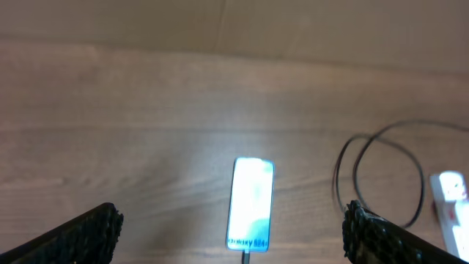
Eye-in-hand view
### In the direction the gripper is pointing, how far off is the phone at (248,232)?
227 millimeters.

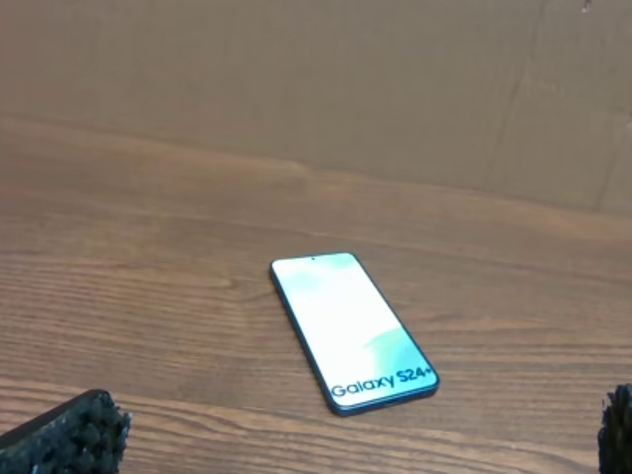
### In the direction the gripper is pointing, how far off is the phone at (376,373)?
185 millimeters.

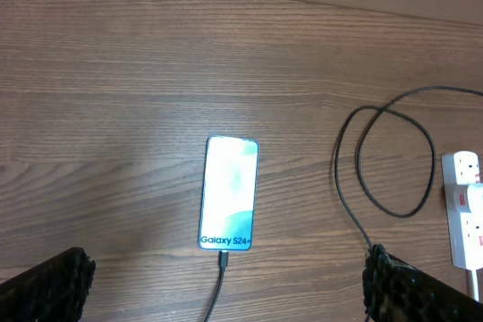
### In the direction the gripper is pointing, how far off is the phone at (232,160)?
303 millimeters.

